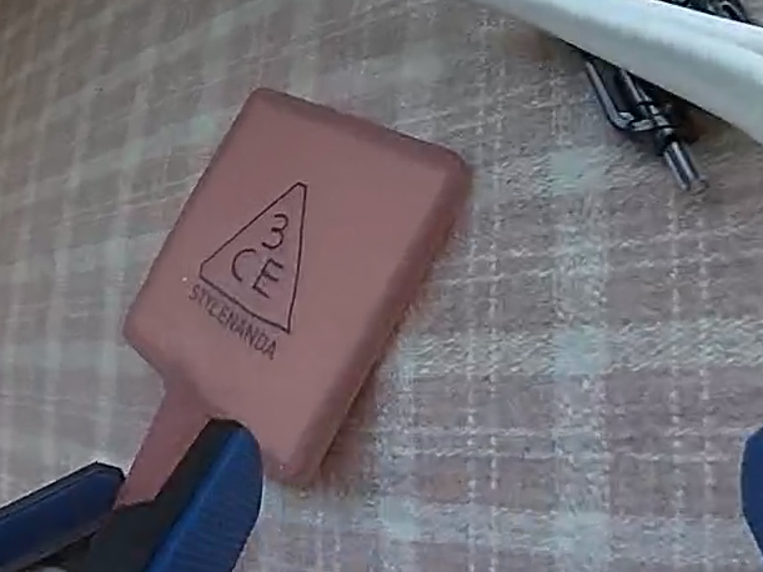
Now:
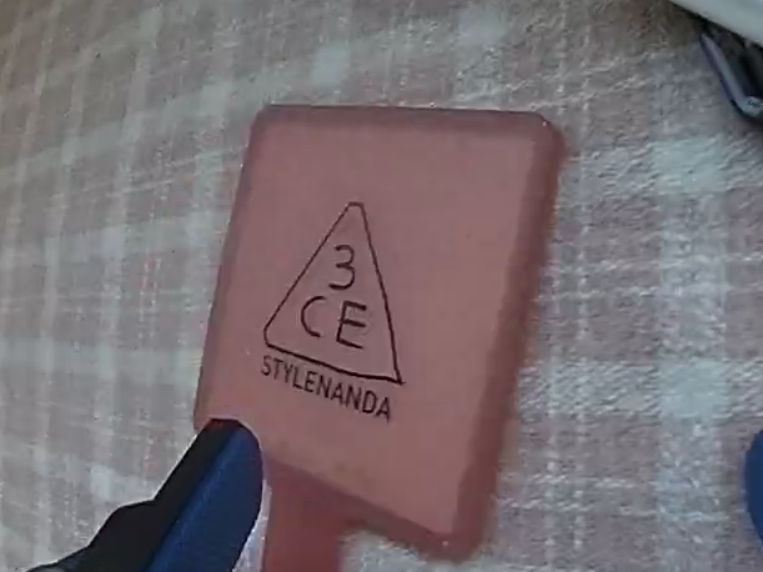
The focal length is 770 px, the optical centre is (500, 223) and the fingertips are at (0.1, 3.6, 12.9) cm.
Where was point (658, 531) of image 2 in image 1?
[557, 470]
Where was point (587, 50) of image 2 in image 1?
[501, 80]
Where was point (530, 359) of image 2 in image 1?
[452, 331]
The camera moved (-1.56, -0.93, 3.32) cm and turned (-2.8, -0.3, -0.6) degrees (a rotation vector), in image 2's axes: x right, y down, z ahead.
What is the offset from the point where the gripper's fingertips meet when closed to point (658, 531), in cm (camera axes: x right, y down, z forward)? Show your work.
Match in image 1: (557, 470)
Lens distortion: too large to triangulate
Estimated depth ≈ 12.5 cm
Right of the camera ≈ 2.8 cm
Down from the camera ≈ 5.4 cm
Offset = (right, down, depth) - fingertips = (2.8, 5.4, 12.5) - (0.1, 3.6, 12.9) = (2.7, 1.8, -0.4) cm
Between the fingers? maybe
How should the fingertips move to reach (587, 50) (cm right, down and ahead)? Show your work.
Match in image 1: (501, 80)
Lens distortion: small
Without the rotation = (501, 80) rotated by (2.8, 0.3, 0.6) degrees = (507, 41)
Parallax in x = 507 - 587 = -80 px
Pixels from centre = 507 - 500 = 7 px
Depth = (focal length * move right - pixels from centre * move ahead) / parallax = (770 * (-1.56) - 7 * 3.32) / (-80) = (-1201.2 - 23.24) / (-80) = -1224.44 / (-80) = 15.3 cm
Right of the camera = (x - centre x) * depth / focal length = (587 - 500) * 15.3 / 770 = 1.7 cm
Down from the camera = (y - centre y) * depth / focal length = (50 - 223) * 15.3 / 770 = -3.4 cm
Offset = (right, down, depth) - fingertips = (1.7, -3.4, 15.3) - (0.1, 3.6, 12.9) = (1.6, -7.0, 2.4) cm
Between the fingers? no
